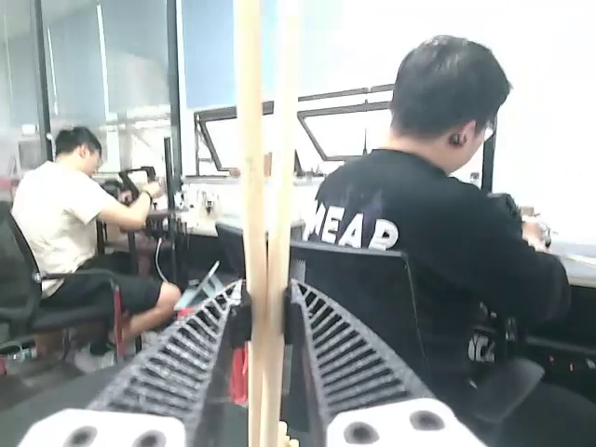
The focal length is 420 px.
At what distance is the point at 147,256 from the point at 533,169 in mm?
1295

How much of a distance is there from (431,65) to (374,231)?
0.852 ft

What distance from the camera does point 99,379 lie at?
59.3 centimetres

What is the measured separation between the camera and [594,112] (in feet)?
4.011

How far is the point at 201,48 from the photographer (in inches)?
86.76

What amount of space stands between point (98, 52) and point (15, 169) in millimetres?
789

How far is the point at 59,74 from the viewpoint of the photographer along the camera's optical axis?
7.658ft

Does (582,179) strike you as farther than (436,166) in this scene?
Yes

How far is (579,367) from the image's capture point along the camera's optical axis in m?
0.891

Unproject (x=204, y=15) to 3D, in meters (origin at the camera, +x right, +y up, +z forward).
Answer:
(-0.453, 1.032, 2.174)

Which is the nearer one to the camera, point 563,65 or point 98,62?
point 563,65

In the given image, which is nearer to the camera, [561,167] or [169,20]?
[561,167]

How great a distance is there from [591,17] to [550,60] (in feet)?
0.495

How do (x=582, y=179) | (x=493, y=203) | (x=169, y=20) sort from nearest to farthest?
1. (x=493, y=203)
2. (x=582, y=179)
3. (x=169, y=20)

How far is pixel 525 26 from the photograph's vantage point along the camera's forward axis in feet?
4.326

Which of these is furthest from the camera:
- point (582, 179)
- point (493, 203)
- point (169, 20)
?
point (169, 20)

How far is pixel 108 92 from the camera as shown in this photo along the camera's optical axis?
2.452m

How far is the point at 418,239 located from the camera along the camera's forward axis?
0.604 m

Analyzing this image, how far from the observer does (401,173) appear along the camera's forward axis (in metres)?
0.646

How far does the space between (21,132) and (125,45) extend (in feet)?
2.357

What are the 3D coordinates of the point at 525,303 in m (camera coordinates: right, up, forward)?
(0.340, -0.126, 0.621)

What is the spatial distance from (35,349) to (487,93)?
147.5 centimetres

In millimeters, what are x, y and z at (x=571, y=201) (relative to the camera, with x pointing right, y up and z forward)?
(829, 46, 1263)
